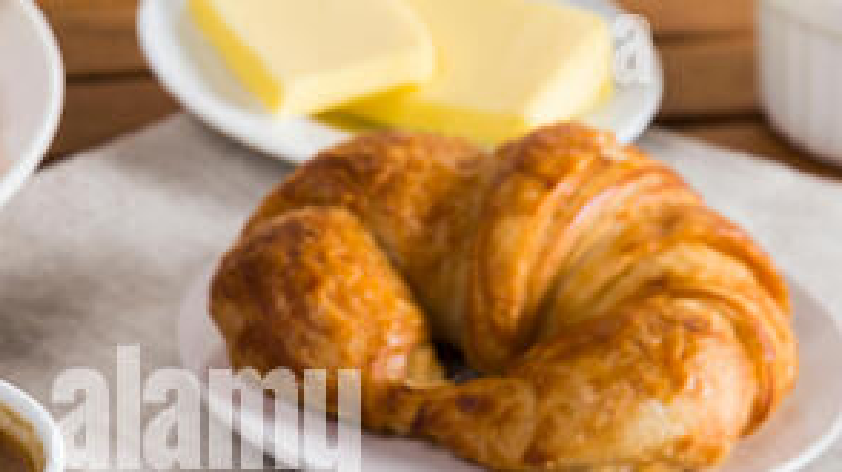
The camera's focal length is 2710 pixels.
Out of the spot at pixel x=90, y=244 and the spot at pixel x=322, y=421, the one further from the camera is the spot at pixel x=90, y=244.
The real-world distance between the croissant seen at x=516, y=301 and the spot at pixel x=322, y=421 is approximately 0.05 m.
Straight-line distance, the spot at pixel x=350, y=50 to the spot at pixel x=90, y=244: 0.10 m.
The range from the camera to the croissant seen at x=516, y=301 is 0.61 m.
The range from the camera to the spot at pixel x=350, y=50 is 0.78 m.
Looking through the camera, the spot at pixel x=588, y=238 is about 0.62 m away.
